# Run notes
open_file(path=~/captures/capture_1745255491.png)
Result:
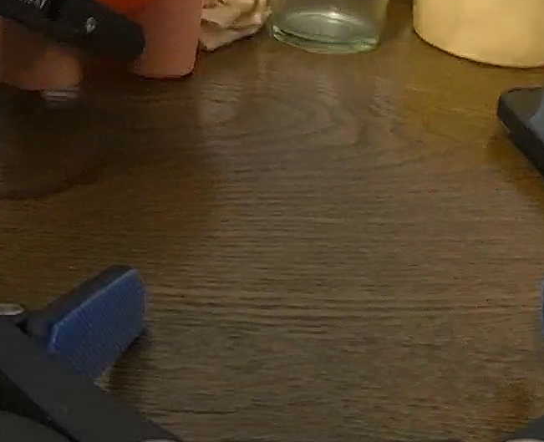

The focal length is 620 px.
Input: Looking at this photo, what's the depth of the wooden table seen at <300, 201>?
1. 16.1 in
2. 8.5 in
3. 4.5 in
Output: 2
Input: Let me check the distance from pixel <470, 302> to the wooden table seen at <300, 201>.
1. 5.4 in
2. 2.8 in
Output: 2
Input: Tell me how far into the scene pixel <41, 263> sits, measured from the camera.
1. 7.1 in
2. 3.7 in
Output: 1
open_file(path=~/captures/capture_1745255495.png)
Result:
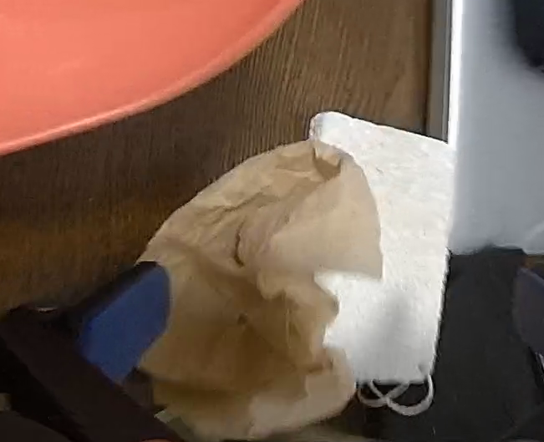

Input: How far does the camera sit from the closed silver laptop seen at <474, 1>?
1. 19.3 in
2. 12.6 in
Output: 2
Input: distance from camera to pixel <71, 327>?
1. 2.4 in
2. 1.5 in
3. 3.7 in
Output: 3
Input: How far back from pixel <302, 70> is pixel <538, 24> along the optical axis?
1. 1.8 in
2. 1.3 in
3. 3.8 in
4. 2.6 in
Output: 4
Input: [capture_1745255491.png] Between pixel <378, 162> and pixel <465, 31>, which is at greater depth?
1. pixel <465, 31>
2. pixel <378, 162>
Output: 1
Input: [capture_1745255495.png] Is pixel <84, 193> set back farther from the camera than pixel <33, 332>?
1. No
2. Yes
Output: 2
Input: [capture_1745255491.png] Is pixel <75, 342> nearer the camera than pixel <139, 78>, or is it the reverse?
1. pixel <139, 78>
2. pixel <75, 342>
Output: 2
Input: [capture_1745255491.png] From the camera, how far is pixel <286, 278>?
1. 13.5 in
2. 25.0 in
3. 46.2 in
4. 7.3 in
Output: 4
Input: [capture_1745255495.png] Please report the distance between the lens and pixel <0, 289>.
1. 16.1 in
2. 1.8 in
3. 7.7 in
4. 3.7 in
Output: 3
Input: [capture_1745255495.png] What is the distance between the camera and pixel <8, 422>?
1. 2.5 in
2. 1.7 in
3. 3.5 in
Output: 1
